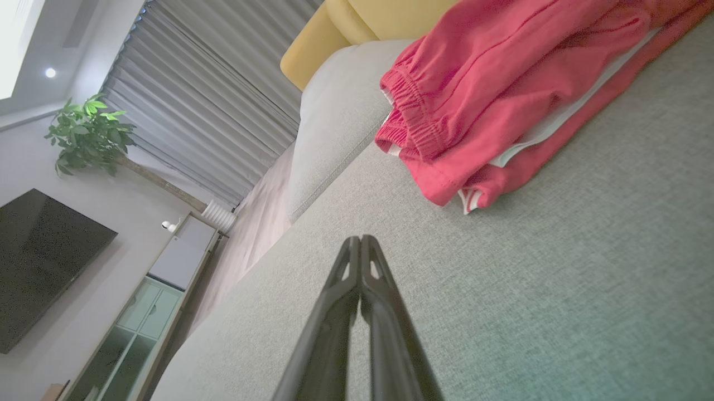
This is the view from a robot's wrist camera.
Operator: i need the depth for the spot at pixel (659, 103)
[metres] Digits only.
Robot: 0.133
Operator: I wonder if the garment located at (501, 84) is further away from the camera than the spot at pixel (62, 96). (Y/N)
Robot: N
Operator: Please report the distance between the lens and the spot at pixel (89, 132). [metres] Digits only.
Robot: 2.502
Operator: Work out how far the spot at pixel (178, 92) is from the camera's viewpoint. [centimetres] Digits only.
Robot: 322.2
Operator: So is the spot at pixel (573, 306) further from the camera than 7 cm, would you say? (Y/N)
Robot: Y
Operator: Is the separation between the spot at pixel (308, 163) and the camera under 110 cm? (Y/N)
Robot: Y
